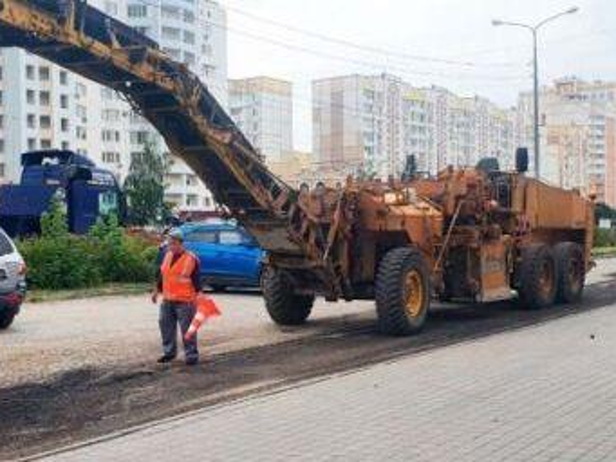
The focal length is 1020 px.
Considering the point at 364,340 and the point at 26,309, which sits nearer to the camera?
the point at 364,340

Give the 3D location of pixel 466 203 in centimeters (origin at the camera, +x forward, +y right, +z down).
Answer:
(1495, 229, -41)

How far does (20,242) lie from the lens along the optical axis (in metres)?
21.2

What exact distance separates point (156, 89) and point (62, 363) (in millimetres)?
3110

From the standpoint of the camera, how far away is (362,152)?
7081 cm

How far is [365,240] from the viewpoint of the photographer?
13740 millimetres

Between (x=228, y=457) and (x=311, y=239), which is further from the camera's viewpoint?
(x=311, y=239)

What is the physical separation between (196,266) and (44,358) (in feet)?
6.40

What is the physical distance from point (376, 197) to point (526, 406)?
5.82 m

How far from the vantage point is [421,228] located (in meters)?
13.9

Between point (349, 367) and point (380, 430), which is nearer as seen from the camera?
point (380, 430)

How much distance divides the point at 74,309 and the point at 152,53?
748 centimetres

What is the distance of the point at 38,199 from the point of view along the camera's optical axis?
28977mm

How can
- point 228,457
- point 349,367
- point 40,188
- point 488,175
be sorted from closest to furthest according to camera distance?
1. point 228,457
2. point 349,367
3. point 488,175
4. point 40,188

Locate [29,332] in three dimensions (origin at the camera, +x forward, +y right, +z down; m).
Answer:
(13.40, -3.70, 1.36)

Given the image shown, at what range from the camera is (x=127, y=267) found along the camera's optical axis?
884 inches

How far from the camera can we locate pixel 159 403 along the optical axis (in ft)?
27.8

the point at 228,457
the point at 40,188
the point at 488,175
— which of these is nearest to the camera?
the point at 228,457

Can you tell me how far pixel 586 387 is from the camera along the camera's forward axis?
920 centimetres

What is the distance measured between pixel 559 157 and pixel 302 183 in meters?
56.0

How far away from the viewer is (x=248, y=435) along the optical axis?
717 cm

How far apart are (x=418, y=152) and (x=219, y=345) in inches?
2515

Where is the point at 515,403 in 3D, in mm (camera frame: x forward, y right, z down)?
(8419, 1683, 1402)
